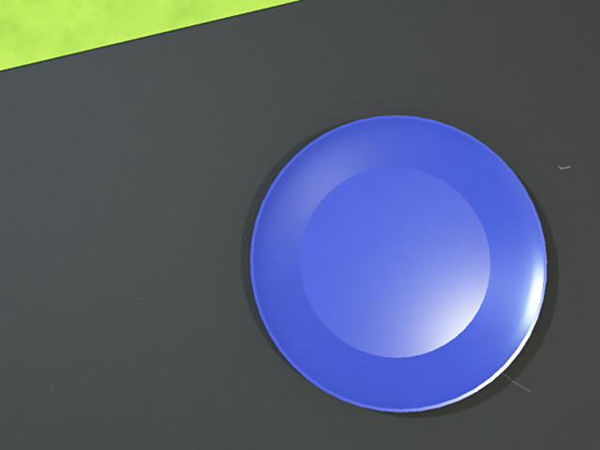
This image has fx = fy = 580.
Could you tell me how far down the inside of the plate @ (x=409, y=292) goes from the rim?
0.9 centimetres
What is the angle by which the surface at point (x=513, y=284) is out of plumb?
67 deg
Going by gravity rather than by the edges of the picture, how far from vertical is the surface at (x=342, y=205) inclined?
90 deg
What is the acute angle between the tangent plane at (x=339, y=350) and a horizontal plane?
22 deg
